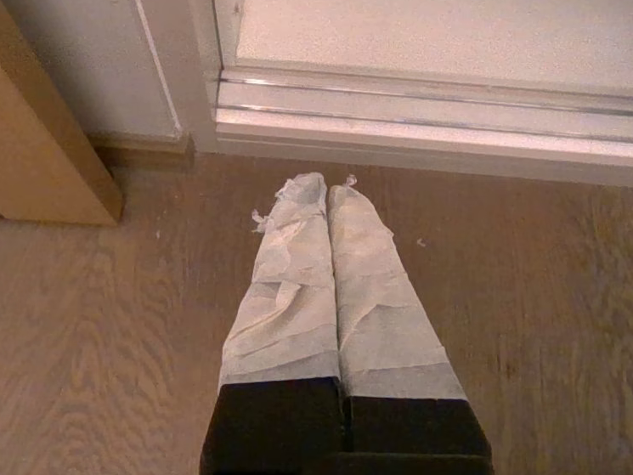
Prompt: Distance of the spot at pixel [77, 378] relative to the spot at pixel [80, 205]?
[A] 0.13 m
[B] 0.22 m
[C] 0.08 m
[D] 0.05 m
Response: [B]

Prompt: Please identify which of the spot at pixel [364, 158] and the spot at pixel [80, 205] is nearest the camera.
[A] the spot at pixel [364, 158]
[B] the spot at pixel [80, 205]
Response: [B]

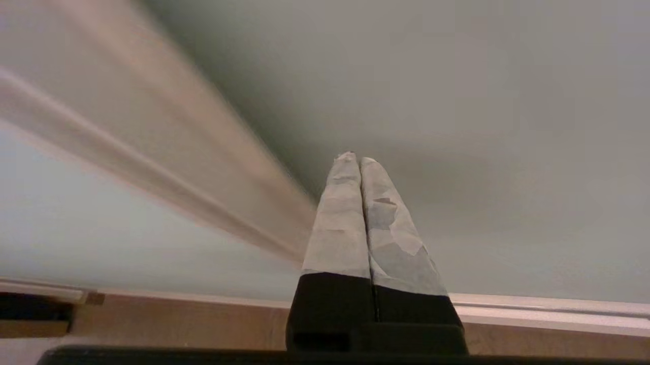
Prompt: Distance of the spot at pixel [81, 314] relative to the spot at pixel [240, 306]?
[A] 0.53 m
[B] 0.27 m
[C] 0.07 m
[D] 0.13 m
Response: [A]

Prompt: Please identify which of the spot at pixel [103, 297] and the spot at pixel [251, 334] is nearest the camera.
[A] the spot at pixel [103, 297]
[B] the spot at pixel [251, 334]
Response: [B]

